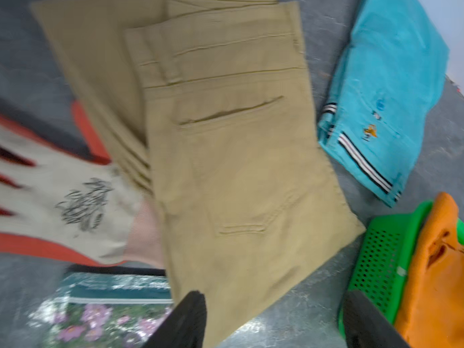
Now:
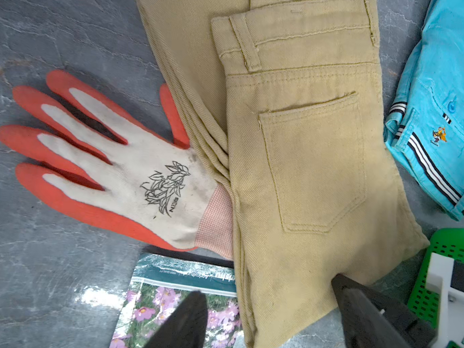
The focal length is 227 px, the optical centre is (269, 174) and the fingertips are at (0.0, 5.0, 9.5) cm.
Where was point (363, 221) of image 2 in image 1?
[300, 216]
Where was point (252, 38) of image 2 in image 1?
[169, 49]
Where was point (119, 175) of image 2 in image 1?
[28, 198]
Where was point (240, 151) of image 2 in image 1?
[162, 163]
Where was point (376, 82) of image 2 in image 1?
[303, 86]
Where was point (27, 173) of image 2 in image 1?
out of view
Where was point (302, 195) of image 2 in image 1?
[234, 198]
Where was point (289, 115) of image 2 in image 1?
[214, 123]
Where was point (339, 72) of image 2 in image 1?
[265, 78]
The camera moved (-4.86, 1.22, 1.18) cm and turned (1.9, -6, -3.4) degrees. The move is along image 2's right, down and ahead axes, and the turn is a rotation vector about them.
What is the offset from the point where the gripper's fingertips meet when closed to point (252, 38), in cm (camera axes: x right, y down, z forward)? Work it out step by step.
Match in image 1: (169, 49)
Lens distortion: small
Without the rotation = (169, 49) rotated by (-1.9, 6, 3.4) degrees = (204, 58)
Shift in x = 204 - 252 = -48 px
Pixels from centre = 204 - 269 = -65 px
Depth = (focal length × move right - pixels from centre × move ahead) / shift = (227 × (-4.86) - (-65) × 1.18) / (-48) = (-1103.22 - (-76.7)) / (-48) = -1026.52 / (-48) = 21.4 cm
Right of the camera ≈ -1.6 cm
Down from the camera ≈ -12.0 cm
Offset = (right, down, depth) - fingertips = (-1.6, -12.0, 21.4) - (0.0, 5.0, 9.5) = (-1.6, -17.0, 11.9) cm
Between the fingers? no
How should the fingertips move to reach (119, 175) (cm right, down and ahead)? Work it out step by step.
Match in image 1: (28, 198)
Lens distortion: small
Without the rotation = (28, 198) rotated by (-1.9, 6, 3.4) degrees = (72, 191)
Shift in x = 72 - 119 = -47 px
Pixels from centre = 72 - 269 = -197 px
Depth = (focal length × move right - pixels from centre × move ahead) / shift = (227 × (-4.86) - (-197) × 1.18) / (-47) = (-1103.22 - (-232.46)) / (-47) = -870.76 / (-47) = 18.5 cm
Right of the camera = (x - centre x) × depth / focal length = (119 - 269) × 18.5 / 227 = -12.2 cm
Down from the camera = (y - centre y) × depth / focal length = (175 - 174) × 18.5 / 227 = 0.1 cm
Offset = (right, down, depth) - fingertips = (-12.2, 0.1, 18.5) - (0.0, 5.0, 9.5) = (-12.2, -4.9, 9.0) cm
Between the fingers? no
